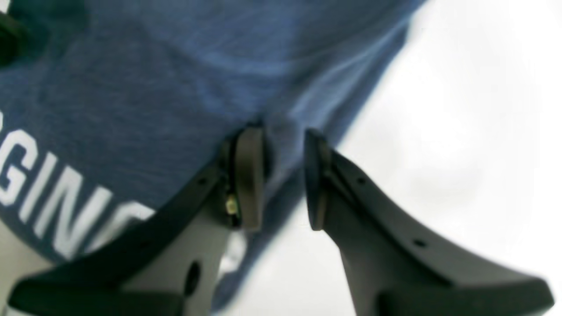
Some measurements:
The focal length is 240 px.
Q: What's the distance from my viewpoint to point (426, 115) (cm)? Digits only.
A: 14.6
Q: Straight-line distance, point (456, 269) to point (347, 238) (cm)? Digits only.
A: 3.6
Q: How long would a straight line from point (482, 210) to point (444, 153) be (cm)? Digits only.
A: 4.3
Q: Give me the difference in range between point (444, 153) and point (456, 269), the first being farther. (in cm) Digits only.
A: 9.7
